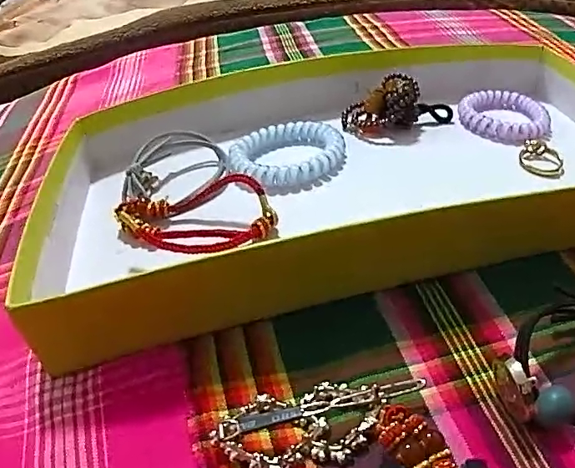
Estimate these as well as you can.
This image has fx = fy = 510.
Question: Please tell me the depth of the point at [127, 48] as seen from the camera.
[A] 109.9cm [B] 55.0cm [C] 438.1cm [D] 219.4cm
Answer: B

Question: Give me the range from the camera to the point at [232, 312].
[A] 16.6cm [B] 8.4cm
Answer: A

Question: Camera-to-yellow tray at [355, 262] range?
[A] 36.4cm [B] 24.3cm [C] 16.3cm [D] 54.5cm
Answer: C

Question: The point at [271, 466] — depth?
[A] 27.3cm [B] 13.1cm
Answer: B

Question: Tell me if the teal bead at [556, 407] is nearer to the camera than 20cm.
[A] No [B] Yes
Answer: B

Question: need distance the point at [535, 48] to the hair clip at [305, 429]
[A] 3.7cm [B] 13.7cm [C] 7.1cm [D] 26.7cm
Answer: D

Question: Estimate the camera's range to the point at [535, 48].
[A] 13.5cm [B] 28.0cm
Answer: B

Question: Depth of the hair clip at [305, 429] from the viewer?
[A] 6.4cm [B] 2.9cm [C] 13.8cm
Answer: C

